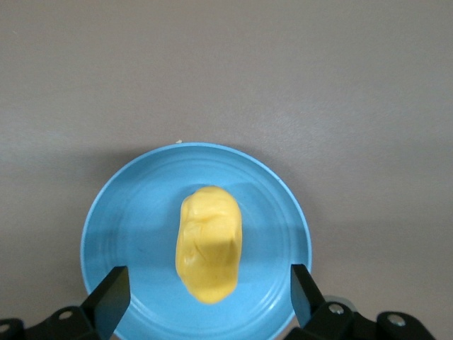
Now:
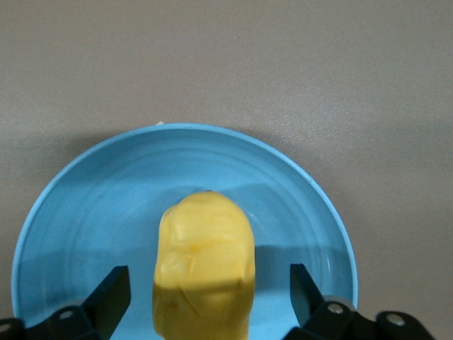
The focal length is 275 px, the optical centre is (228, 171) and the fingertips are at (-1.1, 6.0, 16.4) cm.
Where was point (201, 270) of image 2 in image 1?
[208, 232]
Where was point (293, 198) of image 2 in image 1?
[269, 192]
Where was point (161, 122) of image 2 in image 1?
[180, 140]
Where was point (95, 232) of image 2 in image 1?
[134, 216]
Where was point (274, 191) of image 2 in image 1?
[256, 188]
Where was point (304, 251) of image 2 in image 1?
[278, 229]
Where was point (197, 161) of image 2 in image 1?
[204, 167]
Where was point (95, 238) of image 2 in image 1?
[133, 220]
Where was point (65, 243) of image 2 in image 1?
[113, 223]
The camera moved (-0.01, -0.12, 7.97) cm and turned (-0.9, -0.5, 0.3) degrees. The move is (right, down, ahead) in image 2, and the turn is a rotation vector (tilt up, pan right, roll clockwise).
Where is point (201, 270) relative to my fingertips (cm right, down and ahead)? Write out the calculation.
Match in image 1: (208, 232)
Lens distortion: small
With the camera's turn undone = (208, 232) rotated by (0.9, 0.5, -0.3) degrees = (211, 228)
Shift in y = 228 - 270 = -42 px
Pixels from centre = 228 - 171 = 57 px
Depth = (focal length · move down - pixels from centre · move ahead) / shift = (275 · (-0.12) - 57 · 7.97) / (-42) = (-33 - 454.29) / (-42) = -487.29 / (-42) = 11.6 cm
Right of the camera = (x - centre x) · depth / focal length = (201 - 228) · 11.6 / 275 = -1.1 cm
Down from the camera = (y - centre y) · depth / focal length = (270 - 171) · 11.6 / 275 = 4.2 cm
From the fingertips = (right, down, depth) - fingertips = (-1.1, 4.2, 11.6) - (-1.1, 6.0, 16.4) = (0.0, -1.8, -4.8) cm
If I closed now, would that point be between the fingertips? no
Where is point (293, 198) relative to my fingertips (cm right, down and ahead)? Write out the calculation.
Match in image 1: (269, 192)
Lens distortion: small
With the camera's turn undone = (269, 192) rotated by (0.9, 0.5, -0.3) degrees = (272, 187)
Shift in x = 272 - 293 = -21 px
Pixels from centre = 272 - 228 = 44 px
Depth = (focal length · move right - pixels from centre · move ahead) / shift = (275 · (-0.01) - 44 · 7.97) / (-21) = (-2.75 - 350.68) / (-21) = -353.43 / (-21) = 16.8 cm
Right of the camera = (x - centre x) · depth / focal length = (293 - 228) · 16.8 / 275 = 4.0 cm
Down from the camera = (y - centre y) · depth / focal length = (198 - 171) · 16.8 / 275 = 1.6 cm
From the fingertips = (right, down, depth) - fingertips = (4.0, 1.6, 16.8) - (-1.1, 6.0, 16.4) = (5.1, -4.4, 0.4) cm
If I closed now, would that point be between the fingertips? no
